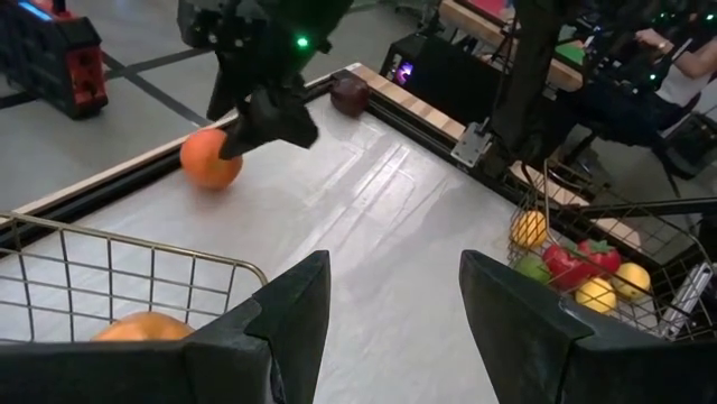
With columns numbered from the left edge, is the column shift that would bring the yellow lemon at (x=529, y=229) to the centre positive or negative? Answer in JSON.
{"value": "negative"}
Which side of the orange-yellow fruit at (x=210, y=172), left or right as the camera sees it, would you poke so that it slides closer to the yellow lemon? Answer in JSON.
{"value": "left"}
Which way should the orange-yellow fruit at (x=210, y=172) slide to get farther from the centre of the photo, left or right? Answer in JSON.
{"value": "left"}
